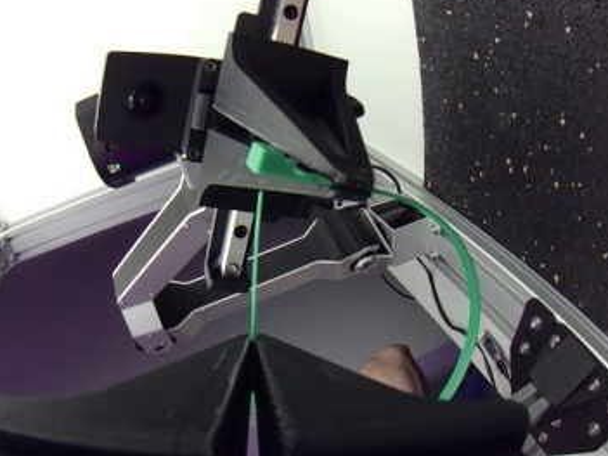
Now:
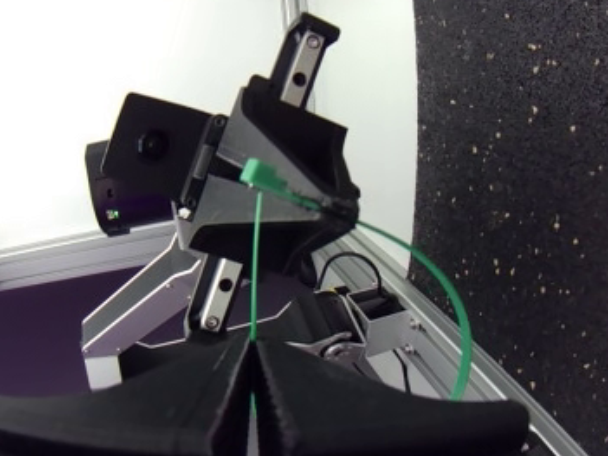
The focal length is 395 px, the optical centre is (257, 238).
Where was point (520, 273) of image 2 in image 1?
[533, 169]
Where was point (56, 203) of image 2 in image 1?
[59, 166]
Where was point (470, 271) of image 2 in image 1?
[484, 172]
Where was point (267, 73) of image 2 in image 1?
[255, 7]
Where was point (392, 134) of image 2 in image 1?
[392, 49]
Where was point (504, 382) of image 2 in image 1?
[530, 278]
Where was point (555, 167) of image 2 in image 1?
[554, 67]
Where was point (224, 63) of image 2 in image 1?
[214, 1]
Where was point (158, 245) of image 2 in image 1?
[168, 188]
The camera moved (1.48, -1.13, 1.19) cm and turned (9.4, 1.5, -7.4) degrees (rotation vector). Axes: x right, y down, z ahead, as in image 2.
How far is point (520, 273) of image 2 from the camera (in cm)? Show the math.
Match in image 1: (533, 169)
Lens distortion: too large to triangulate
Depth ≈ 28.8 cm
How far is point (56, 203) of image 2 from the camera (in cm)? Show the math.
Match in image 1: (59, 166)
Lens distortion: too large to triangulate
Depth ≈ 72.1 cm
